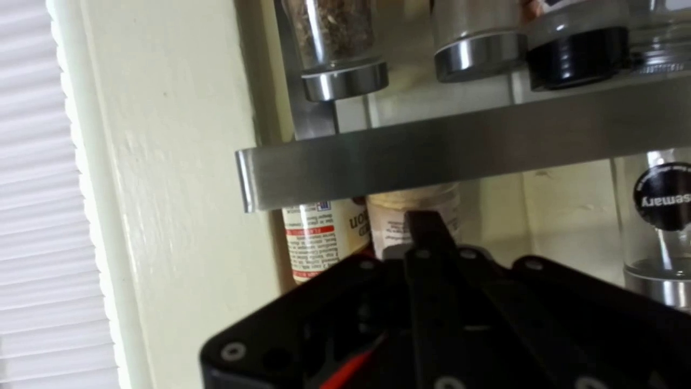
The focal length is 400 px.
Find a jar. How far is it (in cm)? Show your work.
Pixel: (476, 26)
Endpoints: (435, 41), (523, 35)
Apparent span = √((523 − 435)² + (41 − 35)²) = 88 px
Actual span ≈ 4.0 cm
Depth = focal length × actual span / apparent span = 400 × 4.0 / 88 = 18.2 cm
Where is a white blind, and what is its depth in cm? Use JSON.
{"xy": [56, 341], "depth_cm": 34.2}
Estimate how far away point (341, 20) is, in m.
0.18
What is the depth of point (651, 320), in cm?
9.6
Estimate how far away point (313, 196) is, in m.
0.15
